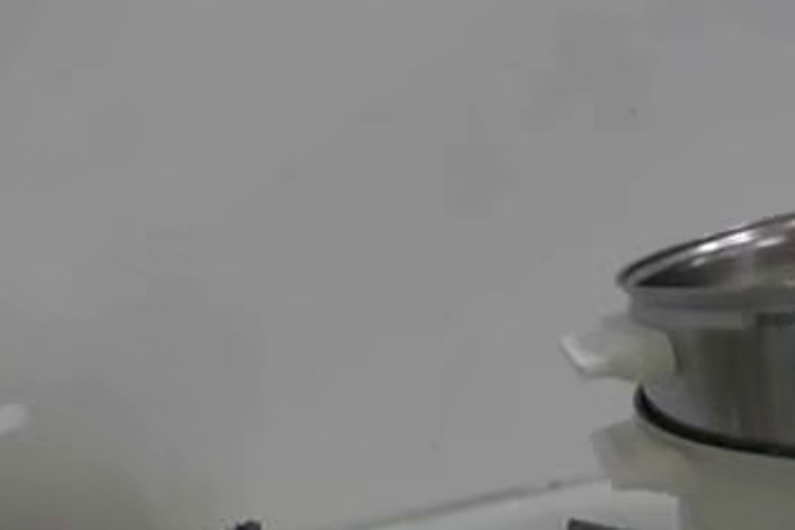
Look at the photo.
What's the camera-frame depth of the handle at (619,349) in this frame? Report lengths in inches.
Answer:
14.3 in.
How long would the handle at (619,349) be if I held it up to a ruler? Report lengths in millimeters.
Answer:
55 mm.
